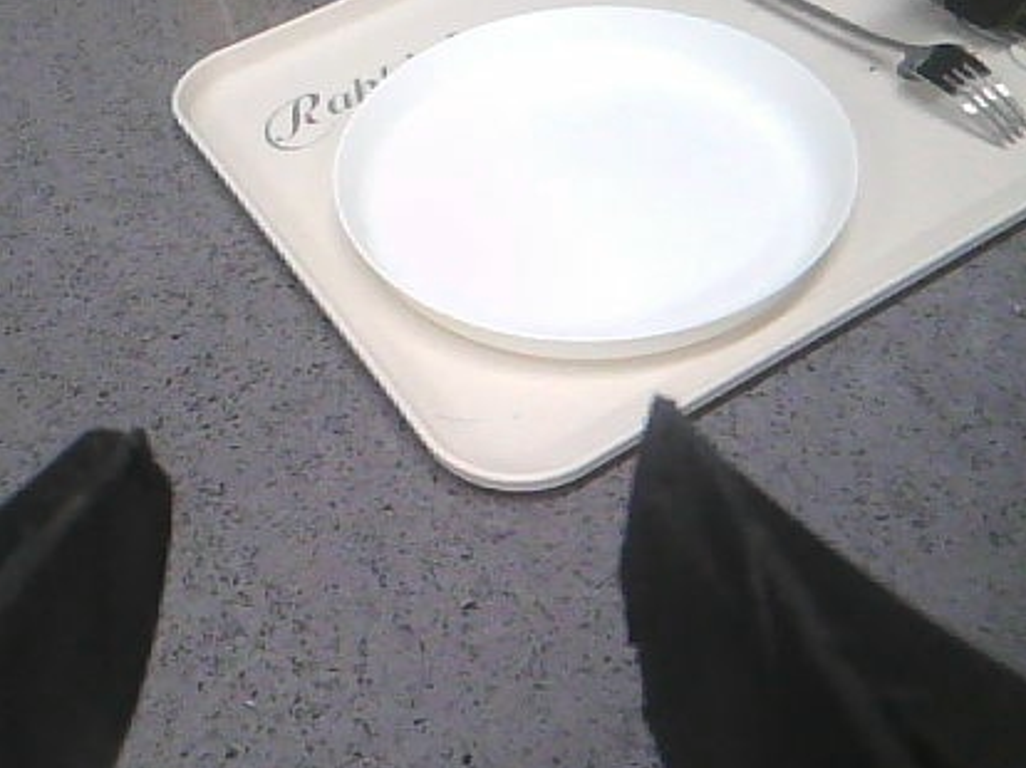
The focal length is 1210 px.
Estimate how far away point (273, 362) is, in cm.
40.5
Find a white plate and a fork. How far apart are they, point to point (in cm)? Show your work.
White plate: pixel (583, 184), depth ≈ 44.3 cm
Fork: pixel (942, 63), depth ≈ 45.4 cm
Difference across the image ≈ 14.2 cm
Depth difference = 45.4 - 44.3 = 1.1 cm
Straight-line distance = sqrt(difference across the image^2 + depth difference^2) = sqrt(14.2^2 + 1.1^2) = 14.2 cm
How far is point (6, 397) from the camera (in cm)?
40.8
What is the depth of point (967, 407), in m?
0.36
